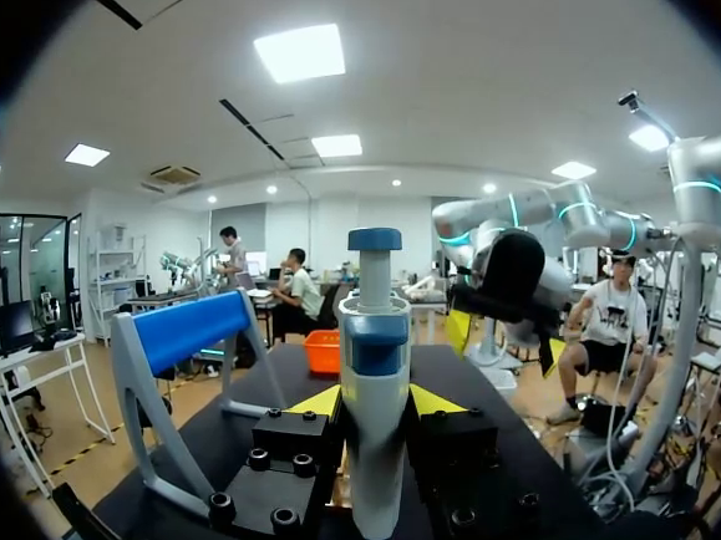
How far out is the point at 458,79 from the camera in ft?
5.636

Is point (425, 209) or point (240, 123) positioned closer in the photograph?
point (240, 123)

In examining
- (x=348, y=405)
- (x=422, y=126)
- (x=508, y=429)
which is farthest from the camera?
(x=422, y=126)

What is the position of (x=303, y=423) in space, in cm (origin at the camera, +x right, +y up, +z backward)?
(-2.0, -5.0, -7.5)

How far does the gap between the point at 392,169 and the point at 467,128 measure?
1542 millimetres

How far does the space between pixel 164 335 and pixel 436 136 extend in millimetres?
3420

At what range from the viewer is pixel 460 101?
6.812 ft

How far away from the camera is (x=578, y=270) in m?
3.781

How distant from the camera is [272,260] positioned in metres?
5.797

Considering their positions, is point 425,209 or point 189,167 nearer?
point 189,167

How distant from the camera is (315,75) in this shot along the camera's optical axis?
165.9 centimetres

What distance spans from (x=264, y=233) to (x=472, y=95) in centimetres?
511.6

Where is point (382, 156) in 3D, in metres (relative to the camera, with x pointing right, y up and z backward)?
(0.320, 1.721, -3.718)

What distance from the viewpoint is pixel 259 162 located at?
358.4cm

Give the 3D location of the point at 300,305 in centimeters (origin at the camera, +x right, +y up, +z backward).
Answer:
(-63.6, -37.2, -274.9)

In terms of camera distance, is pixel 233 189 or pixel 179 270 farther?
pixel 233 189

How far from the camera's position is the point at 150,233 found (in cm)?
388.9

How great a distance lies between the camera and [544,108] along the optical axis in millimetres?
1800

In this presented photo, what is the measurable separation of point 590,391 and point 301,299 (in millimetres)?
3092

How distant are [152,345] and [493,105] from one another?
2.934 m

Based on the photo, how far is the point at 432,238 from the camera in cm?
556.6

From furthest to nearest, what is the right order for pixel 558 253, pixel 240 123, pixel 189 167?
pixel 558 253 → pixel 189 167 → pixel 240 123

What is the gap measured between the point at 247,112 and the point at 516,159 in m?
3.653
